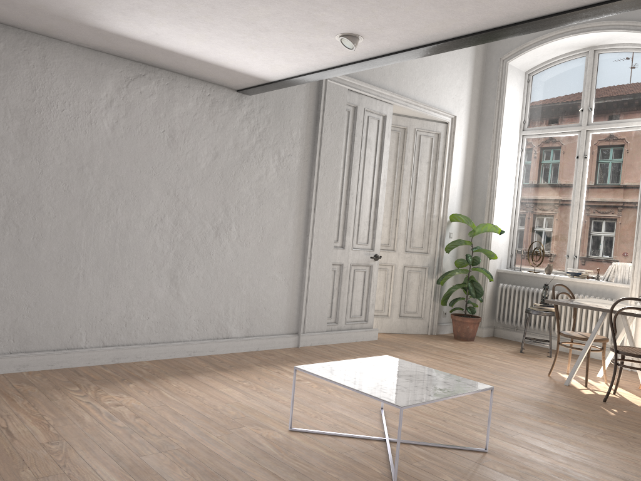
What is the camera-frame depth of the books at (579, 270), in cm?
699.2
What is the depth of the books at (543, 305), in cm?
674.2
